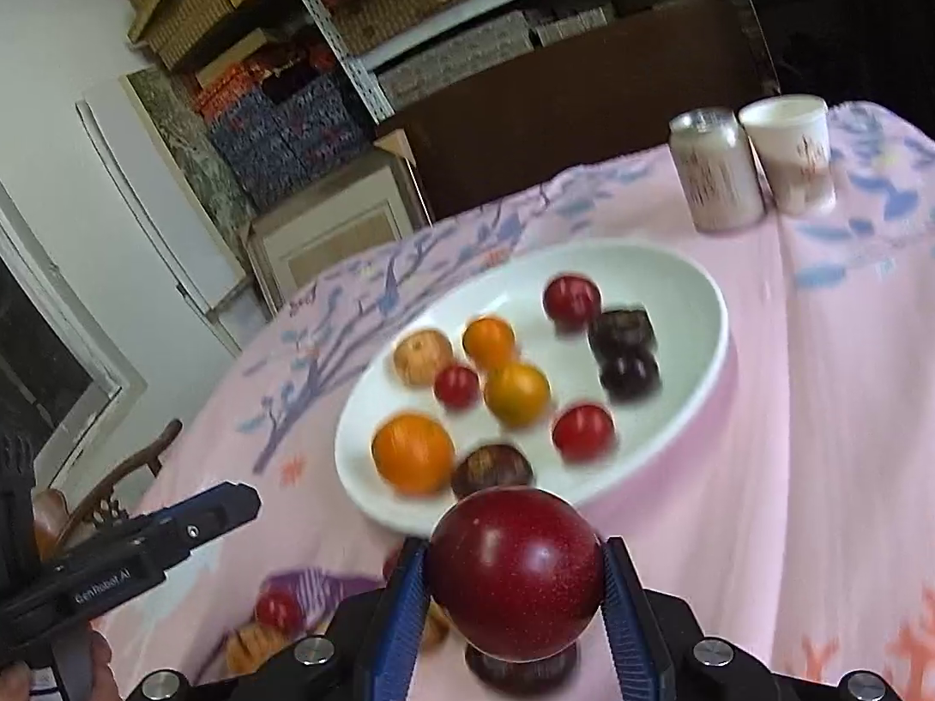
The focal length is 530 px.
(1) If the camera turned toward the white plate near <685, 315> and badly overshot, from which edge of the view would the white plate near <685, 315> leave, right or left?
Solution: left
(2) If a grasp were aimed at the exact centre of this view, on which side of the white plate near <685, 315> would the gripper close, left or right?
Solution: left
